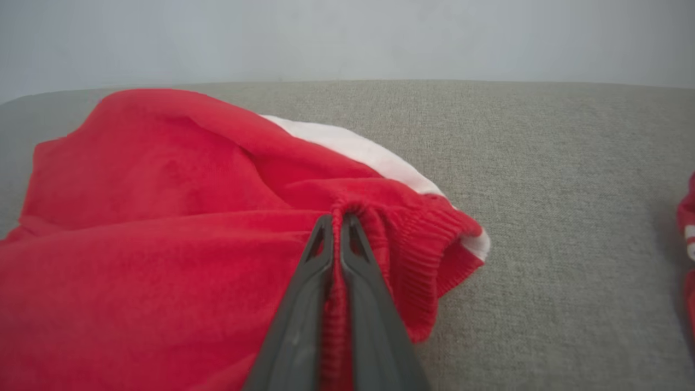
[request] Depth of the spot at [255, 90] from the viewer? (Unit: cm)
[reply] It's 23.9 cm away.
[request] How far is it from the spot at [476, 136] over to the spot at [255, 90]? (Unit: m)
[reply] I get 0.187 m.
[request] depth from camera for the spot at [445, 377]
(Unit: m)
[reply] The depth is 0.095 m.
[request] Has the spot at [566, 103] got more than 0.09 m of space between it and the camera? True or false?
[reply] True
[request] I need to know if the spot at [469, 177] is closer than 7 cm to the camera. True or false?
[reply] False
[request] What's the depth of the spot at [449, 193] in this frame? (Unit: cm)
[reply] The camera is 14.7 cm from the spot at [449, 193].
